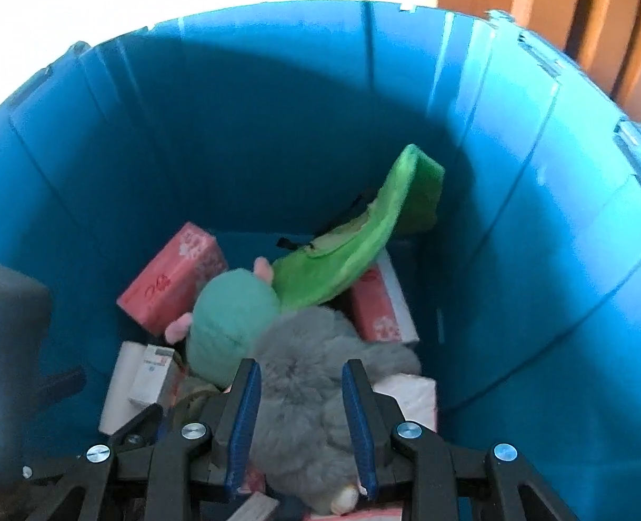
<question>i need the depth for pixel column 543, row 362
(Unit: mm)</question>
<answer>147 mm</answer>
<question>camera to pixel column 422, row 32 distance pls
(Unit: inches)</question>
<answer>8.8 in</answer>
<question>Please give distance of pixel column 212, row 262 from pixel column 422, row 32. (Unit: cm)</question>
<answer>30.5 cm</answer>
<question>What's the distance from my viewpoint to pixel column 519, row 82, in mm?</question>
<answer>170 mm</answer>
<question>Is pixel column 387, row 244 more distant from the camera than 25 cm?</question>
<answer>Yes</answer>
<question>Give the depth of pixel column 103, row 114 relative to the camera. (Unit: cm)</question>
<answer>24.6 cm</answer>
